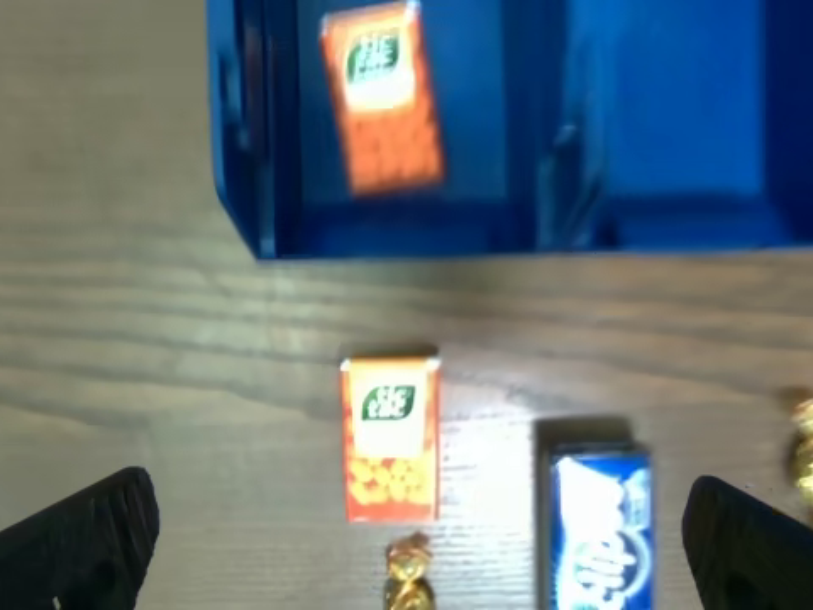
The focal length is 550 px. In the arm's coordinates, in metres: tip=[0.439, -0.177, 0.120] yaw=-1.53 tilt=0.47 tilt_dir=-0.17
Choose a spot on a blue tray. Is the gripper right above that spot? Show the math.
Blue tray: pixel (681, 126)
Going straight down, the gripper lands at: (397, 400)
Gap right in the picture: about 0.109 m
Gap up in the picture: about 0.107 m
Picture right, in the arm's axes = (cos(yaw), sin(yaw)) = (cos(-1.53), sin(-1.53)) = (0.041, -0.999)
Picture up, in the arm's axes = (-sin(yaw), cos(yaw)) = (0.999, 0.041)
Move = gap right * picture right + gap up * picture up = 0.109 * (0.041, -0.999) + 0.107 * (0.999, 0.041) = (0.111, -0.105) m
Goal = tip + move = (0.439, -0.177) + (0.111, -0.105) = (0.550, -0.282) m
Length of the move = sqrt(0.111^2 + (-0.105)^2) = 0.153 m
Lined up (within 0.02 m)? 0.153 >= 0.02, so no
